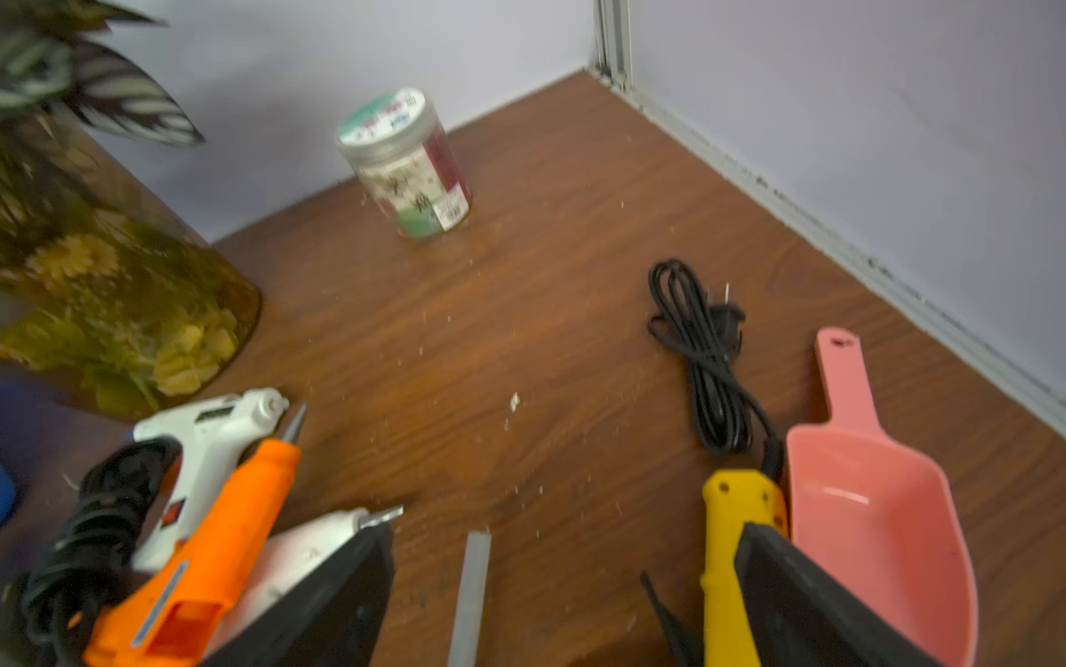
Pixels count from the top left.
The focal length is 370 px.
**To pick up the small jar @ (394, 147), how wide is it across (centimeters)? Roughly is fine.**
About 8 cm

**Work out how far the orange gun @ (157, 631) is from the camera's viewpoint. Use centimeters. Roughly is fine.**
About 15 cm

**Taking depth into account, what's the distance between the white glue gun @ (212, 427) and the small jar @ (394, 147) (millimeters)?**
About 230 mm

